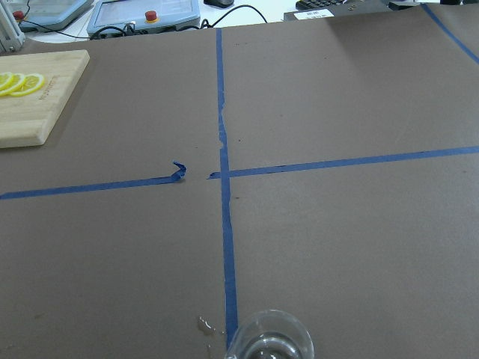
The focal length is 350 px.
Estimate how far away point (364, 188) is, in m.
0.37
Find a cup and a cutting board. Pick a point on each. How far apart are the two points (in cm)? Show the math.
Cup: at (272, 334), depth ≈ 27.4 cm
Cutting board: at (28, 116), depth ≈ 47.6 cm
Gap across the image ≈ 37.9 cm
Depth gap = 47.6 - 27.4 = 20.2 cm
Straight-line distance = √(gap across the image² + depth gap²) = √(37.9² + 20.2²) = 42.9 cm
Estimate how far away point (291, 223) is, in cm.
34.7
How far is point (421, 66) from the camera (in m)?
0.54
